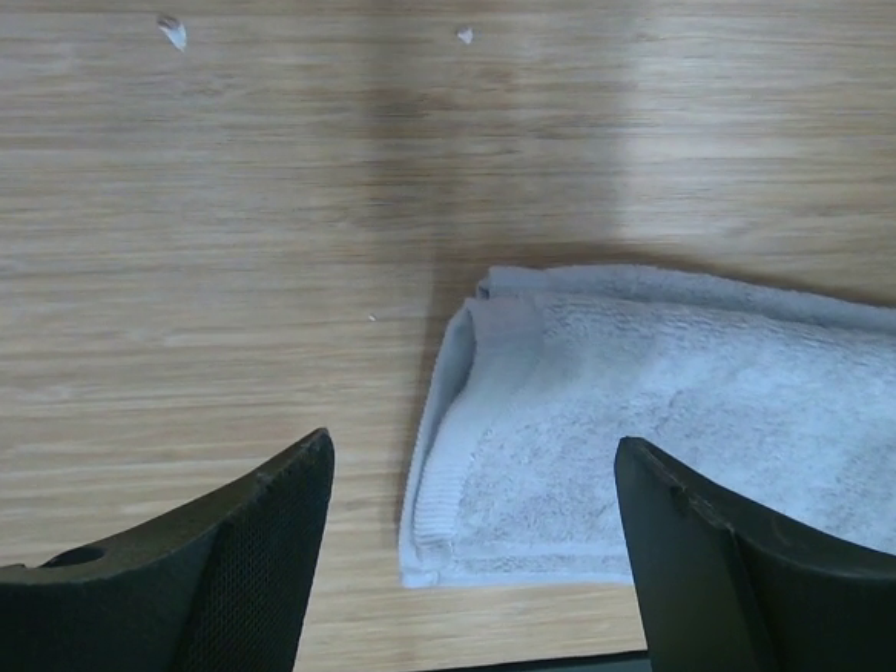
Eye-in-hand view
The remaining forward travel before the fingers are even with the light grey towel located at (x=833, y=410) is three centimetres.
In the left-right direction, the light grey towel is displaced from the claw by twelve centimetres to the right.
